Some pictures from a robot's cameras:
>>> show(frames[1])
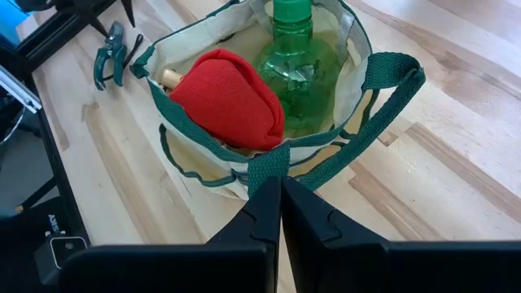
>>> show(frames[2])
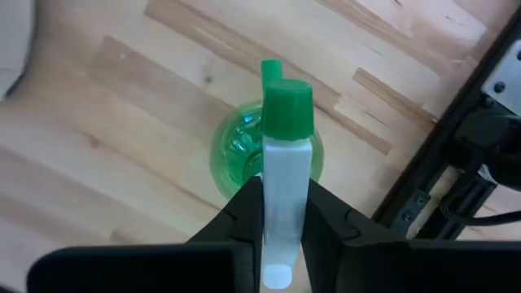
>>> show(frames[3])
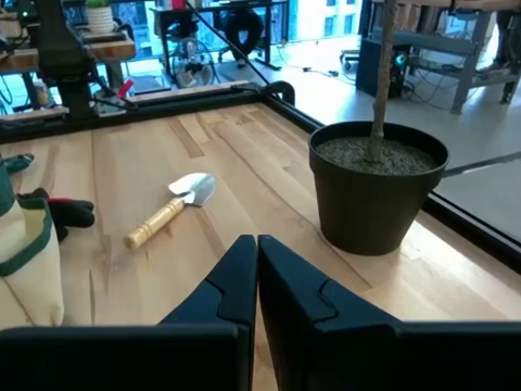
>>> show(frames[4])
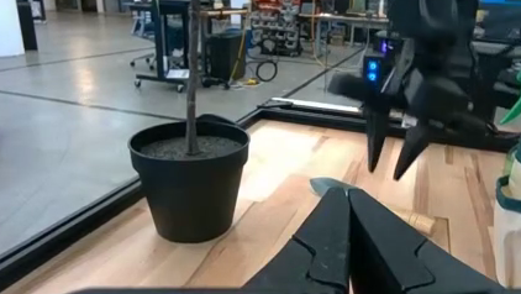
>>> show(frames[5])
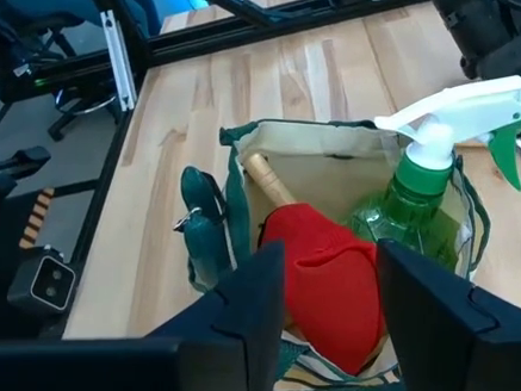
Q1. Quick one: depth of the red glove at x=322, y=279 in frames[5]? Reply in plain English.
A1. That's 19.2 centimetres.

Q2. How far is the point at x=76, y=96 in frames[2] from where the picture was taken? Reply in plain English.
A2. It's 23.1 centimetres away.

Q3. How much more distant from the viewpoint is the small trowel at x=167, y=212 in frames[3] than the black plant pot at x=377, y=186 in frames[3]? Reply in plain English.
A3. 8.7 centimetres, approximately.

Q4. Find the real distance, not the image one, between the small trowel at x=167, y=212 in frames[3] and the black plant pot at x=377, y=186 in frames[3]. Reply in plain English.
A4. Around 21.7 centimetres, point to point.

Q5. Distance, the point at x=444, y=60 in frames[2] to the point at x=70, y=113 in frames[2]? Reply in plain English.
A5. Around 34.4 centimetres.

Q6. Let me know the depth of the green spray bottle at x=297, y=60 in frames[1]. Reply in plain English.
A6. That's 22.5 centimetres.

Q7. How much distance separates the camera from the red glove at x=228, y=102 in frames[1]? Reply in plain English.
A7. The camera is 16.3 centimetres from the red glove at x=228, y=102 in frames[1].

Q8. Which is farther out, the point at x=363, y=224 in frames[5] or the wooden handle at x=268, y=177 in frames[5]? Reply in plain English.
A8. the wooden handle at x=268, y=177 in frames[5]

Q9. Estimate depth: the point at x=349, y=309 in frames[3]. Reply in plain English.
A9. Its depth is about 6.5 centimetres.

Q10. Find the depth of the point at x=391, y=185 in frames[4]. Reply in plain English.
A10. I'd estimate 50.6 centimetres.

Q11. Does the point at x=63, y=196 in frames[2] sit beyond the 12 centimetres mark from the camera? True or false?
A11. true

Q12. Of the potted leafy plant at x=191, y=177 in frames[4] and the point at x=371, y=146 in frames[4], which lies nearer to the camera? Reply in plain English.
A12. I'd say the potted leafy plant at x=191, y=177 in frames[4].

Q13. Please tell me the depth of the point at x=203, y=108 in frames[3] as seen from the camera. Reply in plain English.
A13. Maybe 70.9 centimetres.

